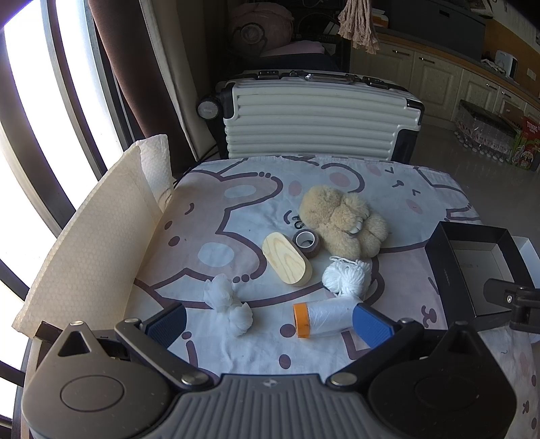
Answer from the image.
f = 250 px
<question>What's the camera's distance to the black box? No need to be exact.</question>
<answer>The camera is 32 centimetres from the black box.</answer>
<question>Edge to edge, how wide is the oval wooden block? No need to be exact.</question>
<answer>Best guess: 5 centimetres.</answer>
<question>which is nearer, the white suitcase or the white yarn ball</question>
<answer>That's the white yarn ball.</answer>
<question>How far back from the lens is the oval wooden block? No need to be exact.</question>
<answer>That's 36 centimetres.</answer>
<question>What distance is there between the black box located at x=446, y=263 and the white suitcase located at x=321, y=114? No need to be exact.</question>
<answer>About 39 centimetres.</answer>
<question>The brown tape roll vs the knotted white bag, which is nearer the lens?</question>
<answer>The knotted white bag is closer.</answer>
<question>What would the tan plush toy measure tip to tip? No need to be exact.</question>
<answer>It measures roughly 15 centimetres.</answer>
